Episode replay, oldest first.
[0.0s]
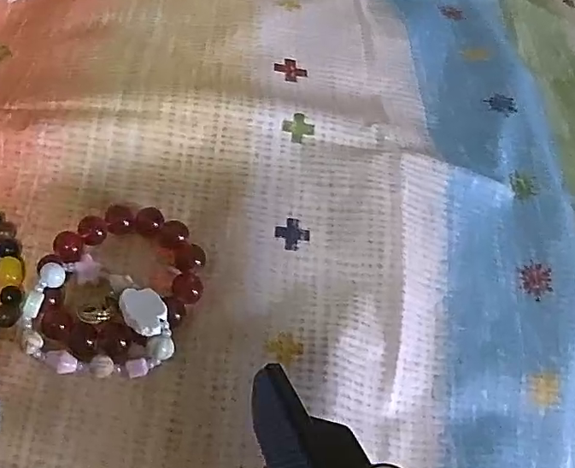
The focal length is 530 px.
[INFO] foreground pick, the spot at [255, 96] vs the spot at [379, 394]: the spot at [379, 394]
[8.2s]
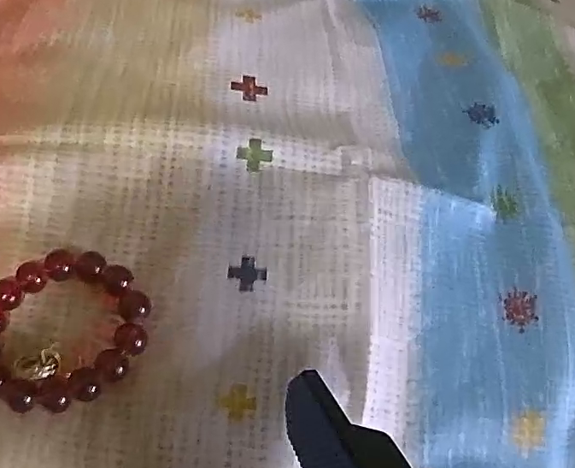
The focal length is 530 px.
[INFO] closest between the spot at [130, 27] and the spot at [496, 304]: the spot at [496, 304]
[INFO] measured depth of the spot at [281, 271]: 23 centimeters
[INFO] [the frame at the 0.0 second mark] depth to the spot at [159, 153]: 25 centimeters
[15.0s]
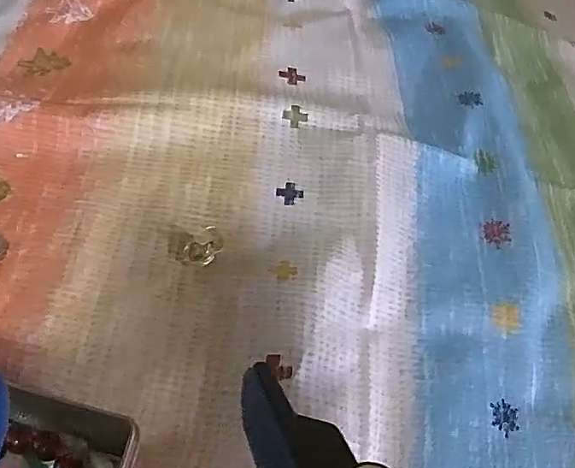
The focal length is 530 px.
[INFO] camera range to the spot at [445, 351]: 28 centimeters
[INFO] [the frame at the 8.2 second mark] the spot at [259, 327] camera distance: 21 centimeters
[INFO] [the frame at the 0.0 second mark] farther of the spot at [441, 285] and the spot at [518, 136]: the spot at [518, 136]
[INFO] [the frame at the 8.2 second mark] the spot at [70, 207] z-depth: 22 centimeters
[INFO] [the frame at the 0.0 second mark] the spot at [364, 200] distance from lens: 26 centimeters
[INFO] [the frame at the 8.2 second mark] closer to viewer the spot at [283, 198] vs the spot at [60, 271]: the spot at [60, 271]
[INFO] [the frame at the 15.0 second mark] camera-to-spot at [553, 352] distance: 29 centimeters
